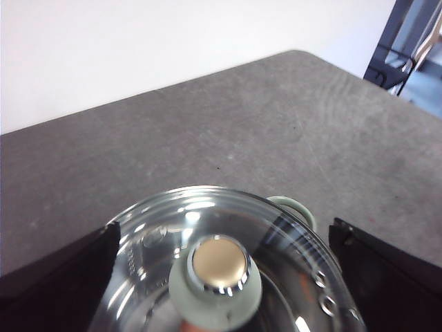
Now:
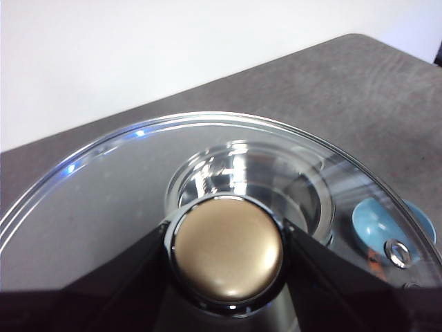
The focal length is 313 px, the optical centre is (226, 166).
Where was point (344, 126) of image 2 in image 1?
[306, 157]
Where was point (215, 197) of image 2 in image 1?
moved
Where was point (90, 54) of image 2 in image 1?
out of view
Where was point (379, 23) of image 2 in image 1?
[319, 41]
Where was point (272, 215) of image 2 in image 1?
moved
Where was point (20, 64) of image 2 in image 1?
out of view
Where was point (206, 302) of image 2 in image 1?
moved
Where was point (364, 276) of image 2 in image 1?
on the gripper
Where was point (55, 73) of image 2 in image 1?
out of view
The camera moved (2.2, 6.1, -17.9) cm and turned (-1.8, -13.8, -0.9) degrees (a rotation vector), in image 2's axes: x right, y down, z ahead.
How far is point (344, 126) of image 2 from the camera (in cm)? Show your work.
In image 1: (306, 157)
Lens distortion: small
Without the rotation = (306, 157) rotated by (1.8, 13.8, 0.9) degrees = (394, 148)
Parallax in x = 394 − 344 = 50 px
Pixels from centre = 394 − 226 = 168 px
Depth = (focal length × move right − pixels from centre × move ahead) ÷ parallax = (313 × 2.2 − 168 × (-17.9)) ÷ 50 = (688.6 − (-3007.2)) ÷ 50 = 3695.8 ÷ 50 = 73.9 cm
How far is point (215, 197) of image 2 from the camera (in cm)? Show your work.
In image 1: it moved, so can't triangulate
Depth by eye ≈ 11.4 cm
